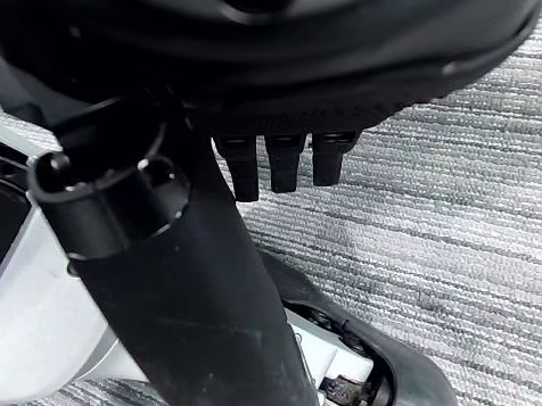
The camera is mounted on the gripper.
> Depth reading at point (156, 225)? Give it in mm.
61
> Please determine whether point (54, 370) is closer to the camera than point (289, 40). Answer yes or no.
no
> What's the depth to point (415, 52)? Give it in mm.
51
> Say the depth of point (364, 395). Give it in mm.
179
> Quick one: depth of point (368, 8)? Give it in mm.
45
